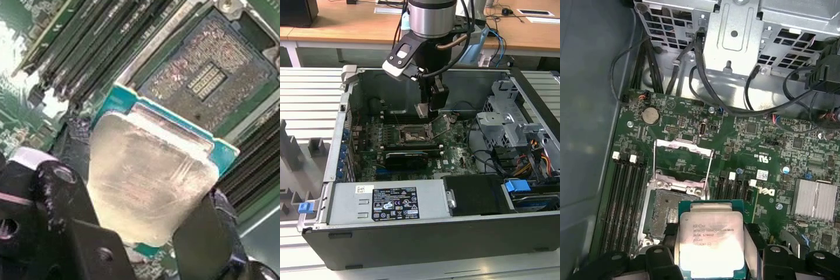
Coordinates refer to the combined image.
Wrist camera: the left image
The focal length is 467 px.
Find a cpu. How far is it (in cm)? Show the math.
Position in the image: (148, 179)
Endpoints: (89, 141), (196, 204)
Span in the image = sqrt((196 - 89)^2 + (204 - 141)^2) = 124 px
Actual span: about 4.1 cm
Distance from the camera = focal length * actual span / span in the image = 467 * 4.1 / 124 = 15.4 cm
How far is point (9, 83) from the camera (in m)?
0.258
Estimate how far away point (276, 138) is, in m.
0.271
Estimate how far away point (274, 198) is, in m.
0.298
